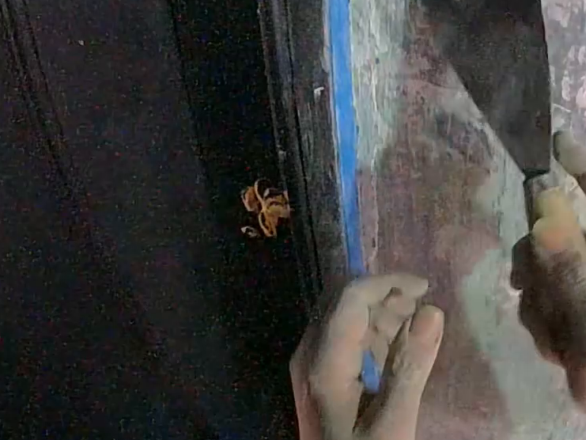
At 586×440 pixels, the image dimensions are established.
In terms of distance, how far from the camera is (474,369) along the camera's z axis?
0.41 meters

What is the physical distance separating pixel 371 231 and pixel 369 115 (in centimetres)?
9.8

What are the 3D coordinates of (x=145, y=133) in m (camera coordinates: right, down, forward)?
(-0.097, -0.056, 0.302)

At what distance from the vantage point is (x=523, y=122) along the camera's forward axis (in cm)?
20.9

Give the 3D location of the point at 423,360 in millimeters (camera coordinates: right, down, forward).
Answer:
(58, 63, 207)

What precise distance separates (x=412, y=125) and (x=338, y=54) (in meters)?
0.07

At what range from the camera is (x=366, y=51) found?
28.1 centimetres

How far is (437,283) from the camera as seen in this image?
36.3 cm

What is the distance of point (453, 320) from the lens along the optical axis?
0.38 m

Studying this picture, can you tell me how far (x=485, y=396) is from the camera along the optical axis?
1.383 feet

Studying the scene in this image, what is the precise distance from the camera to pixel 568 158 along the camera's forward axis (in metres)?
0.20

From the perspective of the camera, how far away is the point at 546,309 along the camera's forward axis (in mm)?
195

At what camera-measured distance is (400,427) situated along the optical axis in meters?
0.20

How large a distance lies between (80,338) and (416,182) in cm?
27.4

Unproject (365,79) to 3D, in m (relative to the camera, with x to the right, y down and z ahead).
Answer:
(0.041, -0.087, 0.293)
